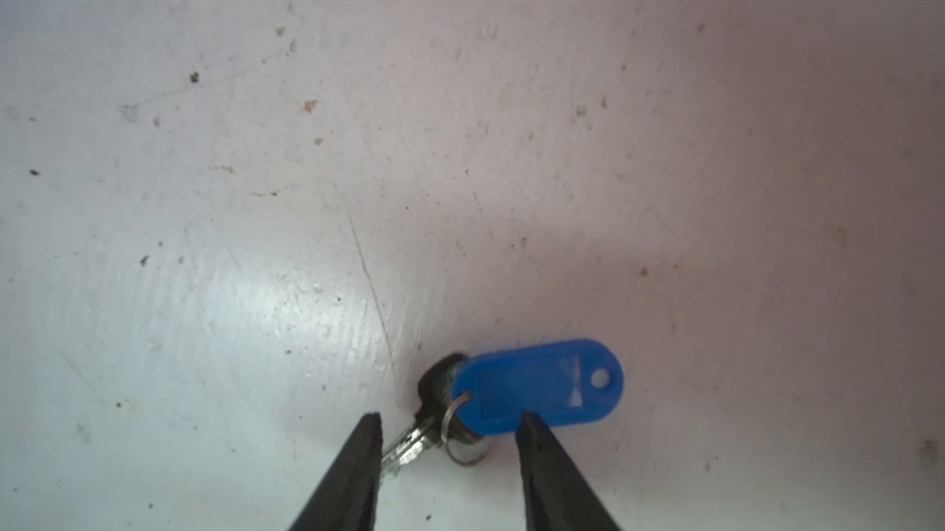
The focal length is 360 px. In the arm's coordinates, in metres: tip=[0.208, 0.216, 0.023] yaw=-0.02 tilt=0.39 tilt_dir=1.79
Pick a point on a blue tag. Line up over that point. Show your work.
Blue tag: at (542, 387)
Going straight down, the gripper lands at: (445, 408)
Offset right in the picture: about 0.028 m
Offset up in the picture: about 0.008 m
Picture right, in the arm's axes = (cos(yaw), sin(yaw)) = (cos(-0.02), sin(-0.02)) = (1.000, -0.020)
Picture up, in the arm's axes = (-sin(yaw), cos(yaw)) = (0.020, 1.000)
Move = offset right * picture right + offset up * picture up = 0.028 * (1.000, -0.020) + 0.008 * (0.020, 1.000) = (0.028, 0.007) m
Target = tip + move = (0.208, 0.216) + (0.028, 0.007) = (0.236, 0.223) m
Distance to move = sqrt(0.028^2 + 0.007^2) = 0.029 m
Lined up to begin with (within 0.02 m)? 0.029 >= 0.02, so no
